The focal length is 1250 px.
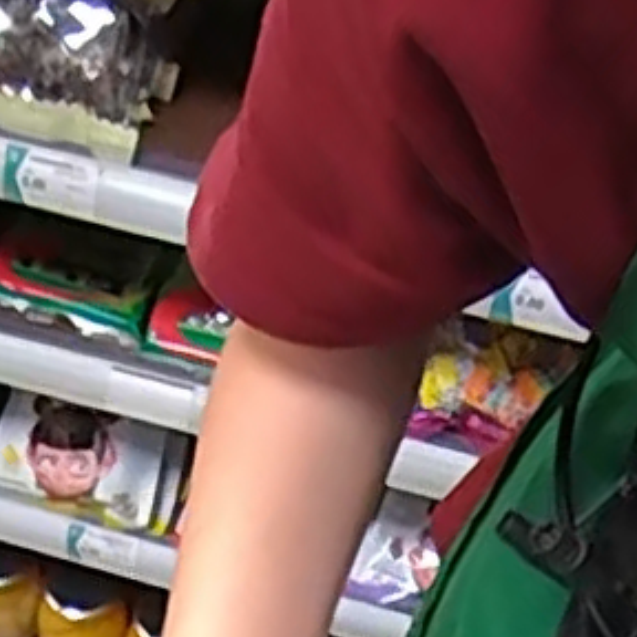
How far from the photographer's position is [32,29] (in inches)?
33.80

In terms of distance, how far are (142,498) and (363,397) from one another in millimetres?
713

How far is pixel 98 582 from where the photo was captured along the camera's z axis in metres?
1.21

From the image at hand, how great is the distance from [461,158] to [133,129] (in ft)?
1.93

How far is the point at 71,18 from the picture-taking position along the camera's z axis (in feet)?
2.83

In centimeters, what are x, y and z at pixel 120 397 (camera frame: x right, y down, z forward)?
(-15.7, 6.2, 97.8)

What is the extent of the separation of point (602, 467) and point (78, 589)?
0.81m

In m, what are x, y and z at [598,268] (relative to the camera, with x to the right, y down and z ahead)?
(0.070, -0.012, 0.327)

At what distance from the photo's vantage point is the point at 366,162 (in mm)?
315

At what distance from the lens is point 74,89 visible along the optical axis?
2.790 ft

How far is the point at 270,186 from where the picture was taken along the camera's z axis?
36.5 centimetres

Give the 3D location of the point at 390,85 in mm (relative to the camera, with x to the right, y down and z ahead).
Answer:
(15, -51, 283)

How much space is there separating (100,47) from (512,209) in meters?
0.61

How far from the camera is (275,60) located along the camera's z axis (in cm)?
34.1

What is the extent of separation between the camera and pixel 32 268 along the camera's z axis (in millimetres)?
1017

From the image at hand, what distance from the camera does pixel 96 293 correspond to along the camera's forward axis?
101.6 cm

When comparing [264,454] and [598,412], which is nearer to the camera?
[264,454]

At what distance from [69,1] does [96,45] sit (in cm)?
3.6

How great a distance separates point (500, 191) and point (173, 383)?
27.75 inches

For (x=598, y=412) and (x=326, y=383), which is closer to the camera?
(x=326, y=383)
